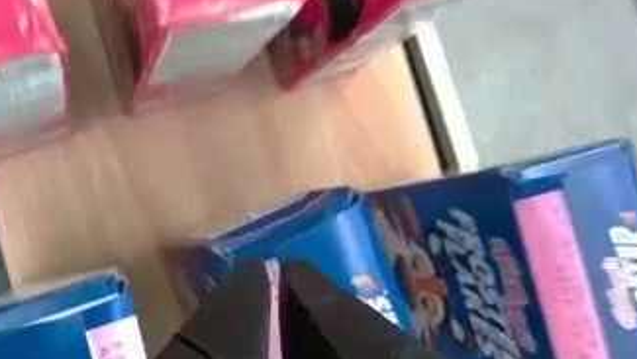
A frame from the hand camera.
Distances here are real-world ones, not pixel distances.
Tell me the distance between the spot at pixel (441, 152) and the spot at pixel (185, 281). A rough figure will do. about 15cm
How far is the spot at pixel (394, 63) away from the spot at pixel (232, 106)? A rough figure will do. about 8cm
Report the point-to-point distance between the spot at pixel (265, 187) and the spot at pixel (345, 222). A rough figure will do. about 13cm
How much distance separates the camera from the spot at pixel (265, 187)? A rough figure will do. about 28cm
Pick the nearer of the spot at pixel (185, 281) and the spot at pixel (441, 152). the spot at pixel (185, 281)
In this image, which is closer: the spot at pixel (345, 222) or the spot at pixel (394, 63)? the spot at pixel (345, 222)
